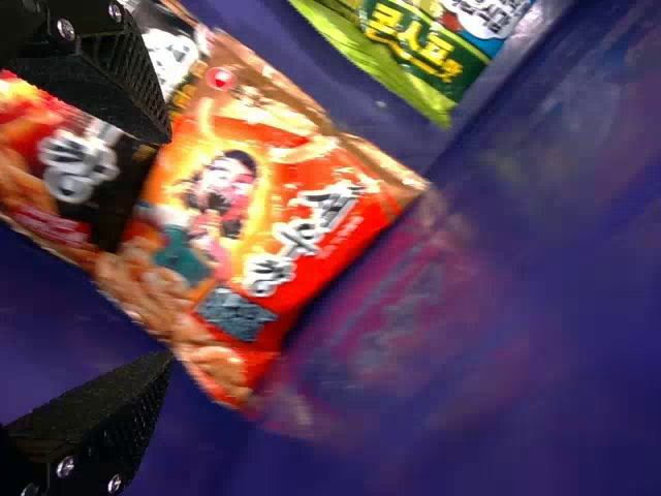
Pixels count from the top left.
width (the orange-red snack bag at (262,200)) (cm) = 20
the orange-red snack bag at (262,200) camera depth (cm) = 27
